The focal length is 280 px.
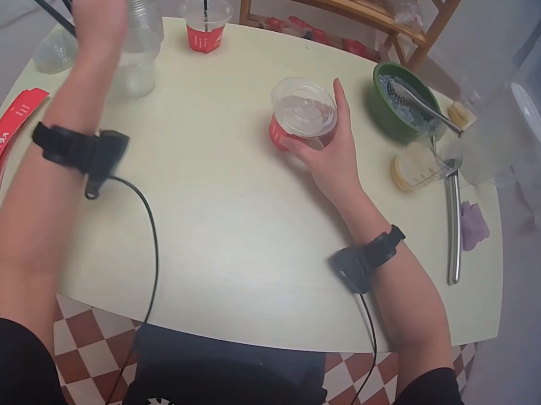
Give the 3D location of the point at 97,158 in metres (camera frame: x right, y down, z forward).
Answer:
(-0.171, -0.045, 0.239)

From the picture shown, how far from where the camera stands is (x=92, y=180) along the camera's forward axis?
0.242 m

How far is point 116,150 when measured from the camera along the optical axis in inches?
9.89

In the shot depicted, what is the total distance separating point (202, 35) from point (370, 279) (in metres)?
0.486

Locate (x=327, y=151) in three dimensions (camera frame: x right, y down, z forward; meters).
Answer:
(0.081, -0.069, 0.379)

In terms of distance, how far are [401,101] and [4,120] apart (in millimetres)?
754

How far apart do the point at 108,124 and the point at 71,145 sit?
0.625 ft

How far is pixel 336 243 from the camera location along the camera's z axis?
0.407 meters

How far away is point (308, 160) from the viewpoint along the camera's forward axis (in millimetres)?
385

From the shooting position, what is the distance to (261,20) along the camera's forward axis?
96.6 cm

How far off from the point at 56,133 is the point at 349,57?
58.0 cm

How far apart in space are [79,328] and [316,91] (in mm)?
1087

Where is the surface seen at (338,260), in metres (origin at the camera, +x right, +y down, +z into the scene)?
(0.100, 0.081, 0.391)

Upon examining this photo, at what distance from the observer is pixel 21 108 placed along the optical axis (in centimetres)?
33.5

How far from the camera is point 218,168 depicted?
39.5cm

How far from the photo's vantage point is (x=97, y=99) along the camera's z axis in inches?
9.19

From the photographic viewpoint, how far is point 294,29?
3.020 ft
